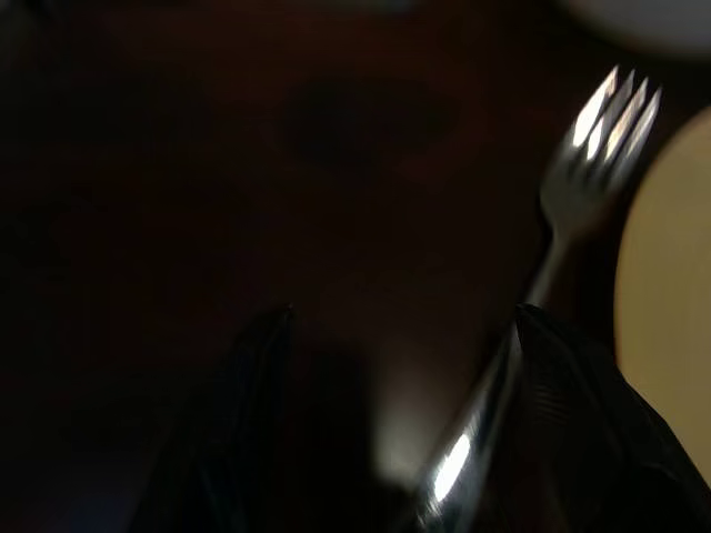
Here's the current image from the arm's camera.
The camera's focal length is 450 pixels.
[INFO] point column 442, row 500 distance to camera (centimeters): 11.6
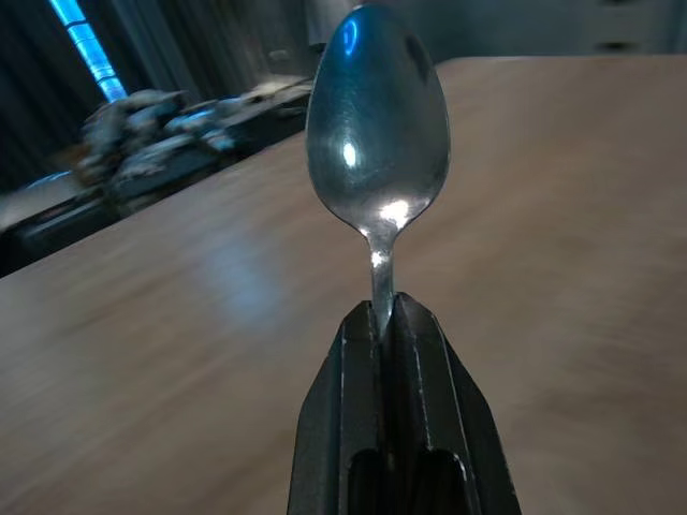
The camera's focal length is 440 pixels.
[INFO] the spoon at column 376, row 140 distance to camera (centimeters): 11.6
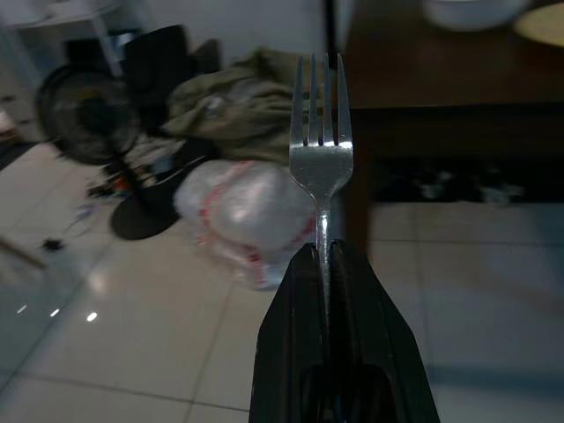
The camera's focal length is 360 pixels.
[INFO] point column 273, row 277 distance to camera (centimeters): 105.0
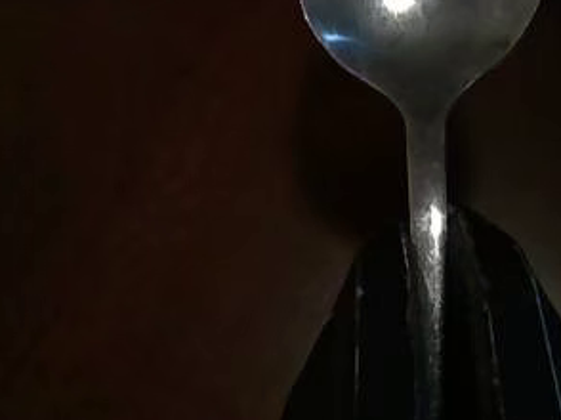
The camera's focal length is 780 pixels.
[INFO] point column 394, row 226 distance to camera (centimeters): 10.4
